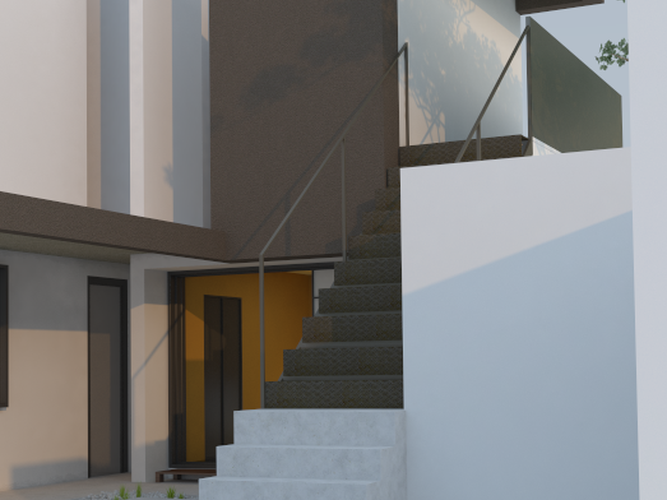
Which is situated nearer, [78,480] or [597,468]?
[597,468]

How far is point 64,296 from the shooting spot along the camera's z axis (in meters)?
11.3

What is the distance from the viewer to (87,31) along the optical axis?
12.7 meters

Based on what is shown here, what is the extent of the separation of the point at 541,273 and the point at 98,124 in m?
7.16

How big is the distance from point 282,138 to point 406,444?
3931 mm

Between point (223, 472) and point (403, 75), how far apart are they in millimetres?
4330

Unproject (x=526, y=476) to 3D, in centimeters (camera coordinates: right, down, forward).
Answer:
(114, 134, 653)

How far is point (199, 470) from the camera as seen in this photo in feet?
35.7

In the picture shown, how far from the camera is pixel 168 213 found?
37.6 ft

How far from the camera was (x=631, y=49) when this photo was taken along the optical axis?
2.37m

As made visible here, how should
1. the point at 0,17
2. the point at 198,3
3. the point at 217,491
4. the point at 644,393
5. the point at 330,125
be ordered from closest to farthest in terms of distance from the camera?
the point at 644,393 → the point at 217,491 → the point at 330,125 → the point at 0,17 → the point at 198,3

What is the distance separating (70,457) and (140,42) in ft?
13.4

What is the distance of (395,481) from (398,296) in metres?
1.69

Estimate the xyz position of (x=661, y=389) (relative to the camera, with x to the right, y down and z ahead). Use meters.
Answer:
(0.68, 0.29, 2.28)

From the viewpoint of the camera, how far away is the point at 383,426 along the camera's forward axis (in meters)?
6.83

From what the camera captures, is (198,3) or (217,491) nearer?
(217,491)

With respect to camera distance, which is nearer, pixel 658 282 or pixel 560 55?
pixel 658 282

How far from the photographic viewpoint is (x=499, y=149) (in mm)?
9346

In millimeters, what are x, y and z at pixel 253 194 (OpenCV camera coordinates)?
(-704, -487, 10159)

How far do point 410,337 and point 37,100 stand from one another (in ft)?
18.6

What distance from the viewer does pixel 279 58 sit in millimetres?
10147

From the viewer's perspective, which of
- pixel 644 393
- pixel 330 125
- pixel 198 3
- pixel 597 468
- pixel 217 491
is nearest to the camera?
pixel 644 393

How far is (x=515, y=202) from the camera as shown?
6714mm
